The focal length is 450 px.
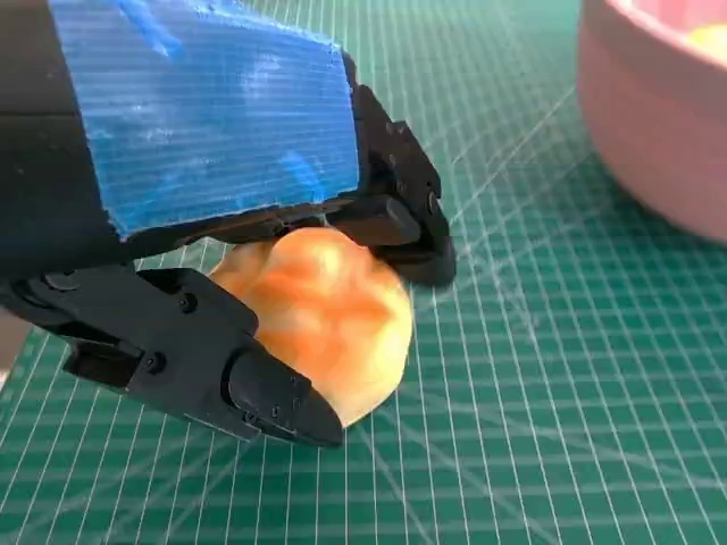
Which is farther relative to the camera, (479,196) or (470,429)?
(479,196)

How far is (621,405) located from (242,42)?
0.170 meters

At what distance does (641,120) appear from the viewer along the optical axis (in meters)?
0.153

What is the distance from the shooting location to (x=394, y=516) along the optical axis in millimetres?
143

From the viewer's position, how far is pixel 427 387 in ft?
0.553

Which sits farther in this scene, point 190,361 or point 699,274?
point 699,274

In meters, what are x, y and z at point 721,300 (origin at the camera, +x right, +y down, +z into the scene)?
(0.154, 0.011, 0.188)

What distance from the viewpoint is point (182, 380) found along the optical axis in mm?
80

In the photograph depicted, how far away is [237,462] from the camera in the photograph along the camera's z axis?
15.4 cm

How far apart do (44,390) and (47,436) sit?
20mm

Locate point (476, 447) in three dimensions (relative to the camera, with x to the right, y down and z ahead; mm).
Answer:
(40, 60, 155)

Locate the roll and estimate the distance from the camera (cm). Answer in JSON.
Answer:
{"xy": [328, 312], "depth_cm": 13.2}

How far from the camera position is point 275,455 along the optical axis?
0.509 ft

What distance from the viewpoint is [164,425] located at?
0.533 ft

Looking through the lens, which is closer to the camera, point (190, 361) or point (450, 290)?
point (190, 361)

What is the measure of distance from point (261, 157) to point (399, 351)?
0.274ft

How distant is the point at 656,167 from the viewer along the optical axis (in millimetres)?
160

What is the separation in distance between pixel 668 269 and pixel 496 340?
90 millimetres
